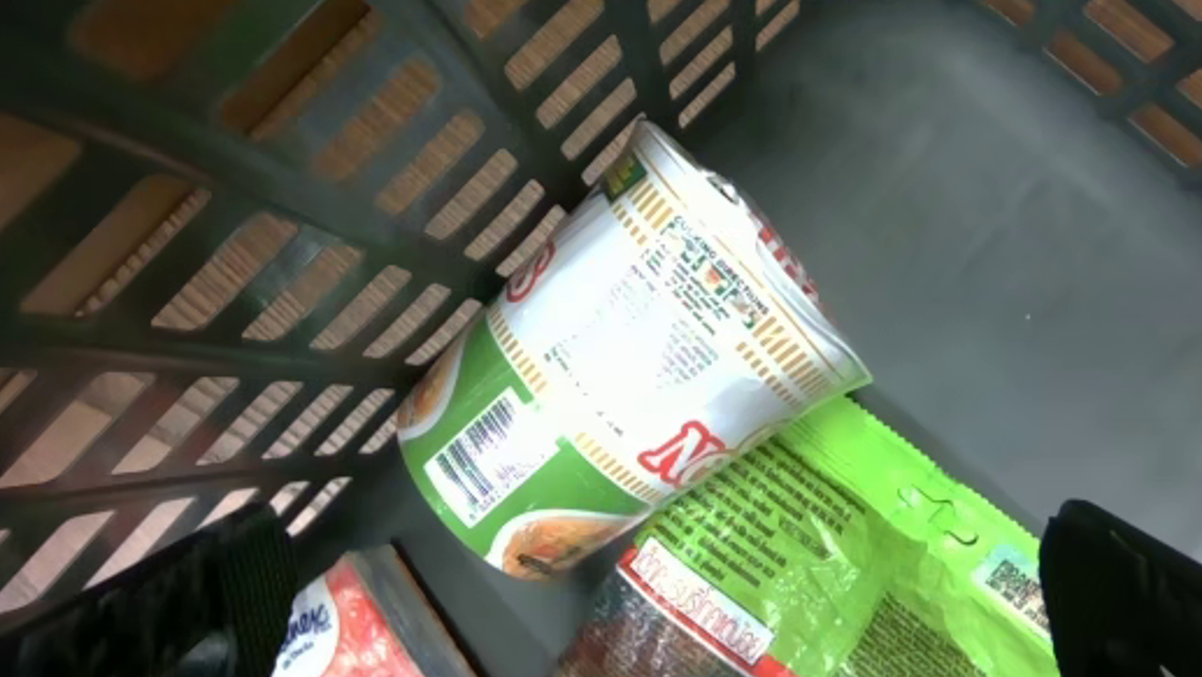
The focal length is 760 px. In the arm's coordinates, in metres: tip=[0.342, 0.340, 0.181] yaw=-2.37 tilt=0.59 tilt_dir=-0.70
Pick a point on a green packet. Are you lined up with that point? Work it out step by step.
Green packet: pixel (842, 531)
Where the gripper would land: (691, 462)
Error right in the image ≈ 0.045 m
Error up in the image ≈ -0.027 m
Image right, in the arm's axes = (cos(yaw), sin(yaw)) = (cos(-2.37), sin(-2.37)) = (-0.717, -0.697)
Image up, in the arm's axes = (-sin(yaw), cos(yaw)) = (0.697, -0.717)
Move = error right × image right + error up × image up = 0.045 × (-0.717, -0.697) + (-0.027) × (0.697, -0.717) = (-0.051, -0.012) m
Goal = tip + move = (0.342, 0.340) + (-0.051, -0.012) = (0.291, 0.328) m
Length of the move = √((-0.051)² + (-0.012)²) = 0.052 m
Lined up (within 0.02 m)? 0.052 ≥ 0.02, so no
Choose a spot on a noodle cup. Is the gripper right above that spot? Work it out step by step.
Noodle cup: pixel (621, 359)
Where the gripper would land: (691, 462)
Error right in the image ≈ -0.017 m
Error up in the image ≈ 0.025 m
Image right, in the arm's axes = (cos(yaw), sin(yaw)) = (cos(-2.37), sin(-2.37)) = (-0.717, -0.697)
Image up, in the arm's axes = (-sin(yaw), cos(yaw)) = (0.697, -0.717)
Move = error right × image right + error up × image up = -0.017 × (-0.717, -0.697) + 0.025 × (0.697, -0.717) = (0.030, -0.006) m
Goal = tip + move = (0.342, 0.340) + (0.030, -0.006) = (0.372, 0.334) m
Length of the move = √(0.030² + (-0.006)²) = 0.031 m
Lined up (within 0.02 m)? 0.031 ≥ 0.02, so no
